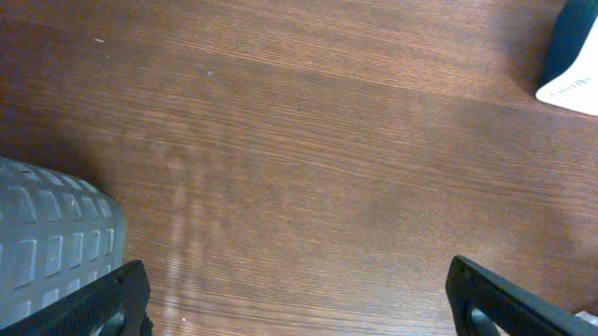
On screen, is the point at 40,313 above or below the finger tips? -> below
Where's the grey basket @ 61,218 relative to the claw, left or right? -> left
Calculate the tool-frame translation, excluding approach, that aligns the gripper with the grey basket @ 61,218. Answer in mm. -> 163 mm left, then 49 mm down
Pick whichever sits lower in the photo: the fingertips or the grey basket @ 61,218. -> the fingertips
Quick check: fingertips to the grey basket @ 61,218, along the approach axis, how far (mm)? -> 98 mm
